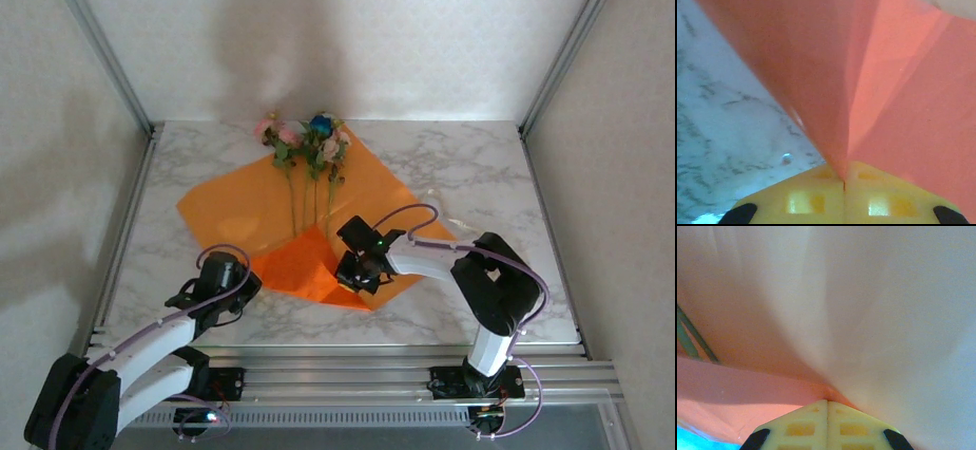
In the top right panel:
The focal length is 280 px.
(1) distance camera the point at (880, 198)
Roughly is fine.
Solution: Its depth is about 7 centimeters.
